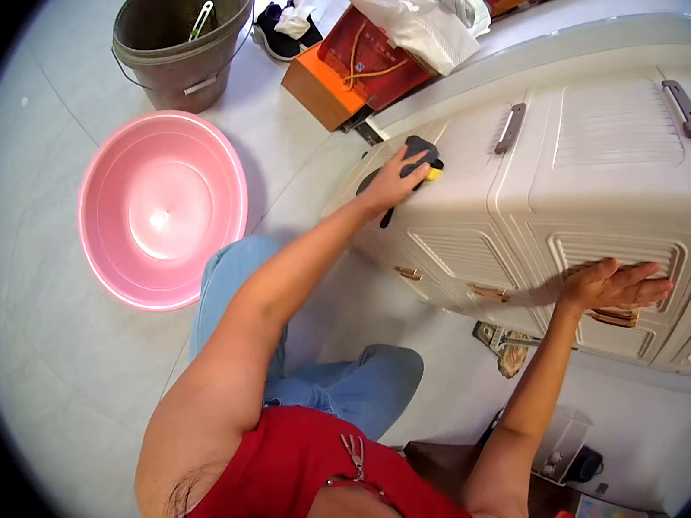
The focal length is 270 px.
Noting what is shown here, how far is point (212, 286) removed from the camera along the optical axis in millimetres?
428

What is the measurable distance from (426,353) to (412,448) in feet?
1.728

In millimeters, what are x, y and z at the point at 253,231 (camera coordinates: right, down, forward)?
(-270, -76, 740)

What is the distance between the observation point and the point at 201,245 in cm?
65.9

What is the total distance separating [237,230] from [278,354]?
29.1 centimetres

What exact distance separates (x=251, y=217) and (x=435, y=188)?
21.03 inches

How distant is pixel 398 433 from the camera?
1164 millimetres

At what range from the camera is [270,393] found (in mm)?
400

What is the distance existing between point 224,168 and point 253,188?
17.5 cm

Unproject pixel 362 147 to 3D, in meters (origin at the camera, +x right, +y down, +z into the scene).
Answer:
(0.052, -0.374, 0.839)

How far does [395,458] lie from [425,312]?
0.810 meters

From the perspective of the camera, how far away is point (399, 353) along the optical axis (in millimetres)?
647

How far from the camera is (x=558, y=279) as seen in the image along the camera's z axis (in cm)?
29.5

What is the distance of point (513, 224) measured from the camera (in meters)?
0.267

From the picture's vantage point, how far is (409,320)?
101.6 centimetres

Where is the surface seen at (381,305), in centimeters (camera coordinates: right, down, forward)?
(12.6, 16.6, 93.9)

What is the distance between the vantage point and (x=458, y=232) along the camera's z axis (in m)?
0.375

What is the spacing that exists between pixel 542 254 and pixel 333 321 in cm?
70.9
